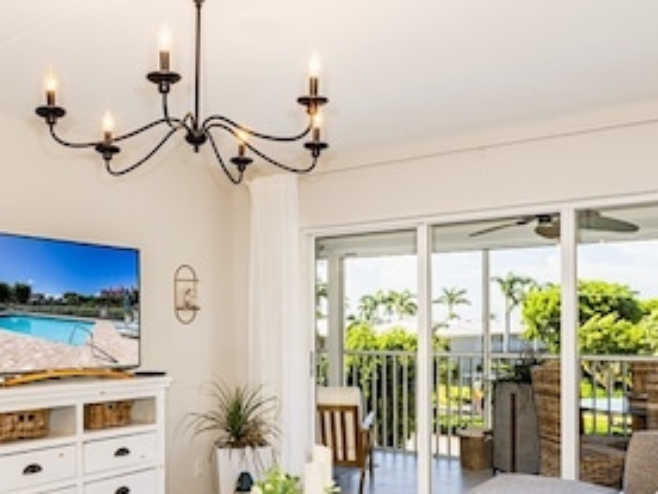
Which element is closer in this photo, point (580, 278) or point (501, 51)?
point (501, 51)

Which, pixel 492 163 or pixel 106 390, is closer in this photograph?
pixel 106 390

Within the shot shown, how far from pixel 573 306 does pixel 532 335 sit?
11.5 inches

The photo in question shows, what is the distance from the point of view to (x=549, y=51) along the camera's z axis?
3.01 meters

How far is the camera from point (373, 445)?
479 centimetres

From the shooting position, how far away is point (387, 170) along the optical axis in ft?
14.7

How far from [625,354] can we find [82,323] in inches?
114

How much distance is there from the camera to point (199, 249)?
4764mm

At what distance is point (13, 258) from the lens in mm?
3352

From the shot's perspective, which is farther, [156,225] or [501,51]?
[156,225]

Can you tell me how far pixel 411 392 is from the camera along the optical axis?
4.57 metres

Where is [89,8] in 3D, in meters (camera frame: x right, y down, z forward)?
(-0.86, -0.83, 2.51)

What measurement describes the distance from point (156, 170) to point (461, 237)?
1.97 meters

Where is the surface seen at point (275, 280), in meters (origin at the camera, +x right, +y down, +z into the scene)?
(-0.37, 0.24, 4.59)

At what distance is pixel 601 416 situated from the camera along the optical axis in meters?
3.75

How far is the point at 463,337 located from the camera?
427 centimetres

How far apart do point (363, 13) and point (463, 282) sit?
2.11 meters

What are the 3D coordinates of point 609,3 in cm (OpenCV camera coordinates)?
(96, -83, 259)

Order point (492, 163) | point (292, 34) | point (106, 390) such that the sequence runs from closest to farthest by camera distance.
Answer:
1. point (292, 34)
2. point (106, 390)
3. point (492, 163)

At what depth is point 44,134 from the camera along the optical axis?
3.82 metres

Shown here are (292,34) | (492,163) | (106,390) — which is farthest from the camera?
(492,163)

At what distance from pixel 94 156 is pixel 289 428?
2090 millimetres

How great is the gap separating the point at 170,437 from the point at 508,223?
8.28 ft
